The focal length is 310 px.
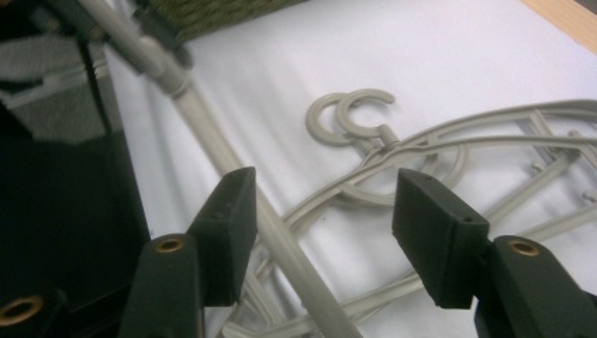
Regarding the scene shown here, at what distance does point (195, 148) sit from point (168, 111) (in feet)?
0.191

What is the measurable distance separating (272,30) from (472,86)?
23.5cm

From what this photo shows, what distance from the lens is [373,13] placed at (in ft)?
1.246

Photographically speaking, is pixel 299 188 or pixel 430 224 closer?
pixel 430 224

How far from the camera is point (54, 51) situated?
1297 mm

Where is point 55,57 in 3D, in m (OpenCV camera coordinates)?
(-1.022, -0.478, 1.282)

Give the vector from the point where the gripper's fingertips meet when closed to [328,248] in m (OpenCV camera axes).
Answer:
(0.016, 0.055, 0.133)

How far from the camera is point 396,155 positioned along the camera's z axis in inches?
10.34

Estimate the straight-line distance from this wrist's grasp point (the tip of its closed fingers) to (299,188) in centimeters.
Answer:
16.0

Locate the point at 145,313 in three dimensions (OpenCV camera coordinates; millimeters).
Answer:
(-26, 24, 52)

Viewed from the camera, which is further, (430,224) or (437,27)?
(437,27)

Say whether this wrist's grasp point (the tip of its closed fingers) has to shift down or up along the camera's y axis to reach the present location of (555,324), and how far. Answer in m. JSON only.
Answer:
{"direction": "down", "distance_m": 0.016}

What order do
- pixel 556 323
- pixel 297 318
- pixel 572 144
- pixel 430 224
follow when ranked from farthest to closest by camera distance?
1. pixel 572 144
2. pixel 297 318
3. pixel 430 224
4. pixel 556 323

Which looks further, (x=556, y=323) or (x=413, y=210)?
(x=413, y=210)

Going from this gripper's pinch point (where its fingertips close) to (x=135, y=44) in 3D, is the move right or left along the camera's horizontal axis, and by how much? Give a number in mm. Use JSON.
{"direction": "left", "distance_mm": 102}

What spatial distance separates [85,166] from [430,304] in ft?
1.213

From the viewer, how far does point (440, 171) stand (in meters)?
0.273

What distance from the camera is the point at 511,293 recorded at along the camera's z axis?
0.057m

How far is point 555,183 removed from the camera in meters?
0.263

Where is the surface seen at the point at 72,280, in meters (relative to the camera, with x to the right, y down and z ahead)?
(-0.200, 0.099, 0.270)

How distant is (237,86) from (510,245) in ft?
1.005

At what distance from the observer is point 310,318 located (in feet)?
0.673

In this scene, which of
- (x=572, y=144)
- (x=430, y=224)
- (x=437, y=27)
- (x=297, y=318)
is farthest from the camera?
(x=437, y=27)

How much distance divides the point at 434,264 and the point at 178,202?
0.240m

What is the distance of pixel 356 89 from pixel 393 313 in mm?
215

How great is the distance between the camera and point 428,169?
26.8 centimetres

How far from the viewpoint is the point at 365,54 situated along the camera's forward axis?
0.347 m
